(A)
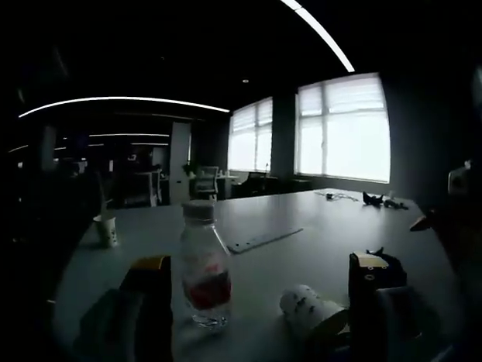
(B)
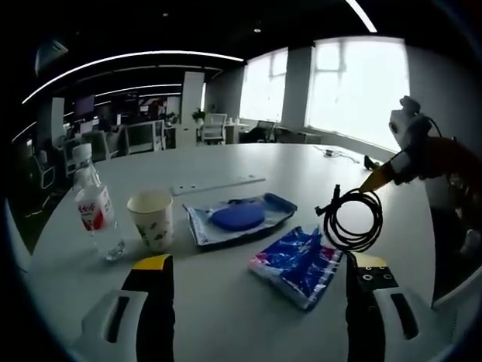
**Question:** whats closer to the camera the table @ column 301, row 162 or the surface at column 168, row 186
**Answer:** The surface at column 168, row 186

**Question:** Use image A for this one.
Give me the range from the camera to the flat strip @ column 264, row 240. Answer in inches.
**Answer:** 18.1 inches

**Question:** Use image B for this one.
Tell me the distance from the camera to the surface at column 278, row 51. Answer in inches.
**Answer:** 109.4 inches

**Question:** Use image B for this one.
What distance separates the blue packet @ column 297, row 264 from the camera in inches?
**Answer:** 7.5 inches

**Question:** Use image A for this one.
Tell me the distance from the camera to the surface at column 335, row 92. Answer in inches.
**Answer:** 85.8 inches

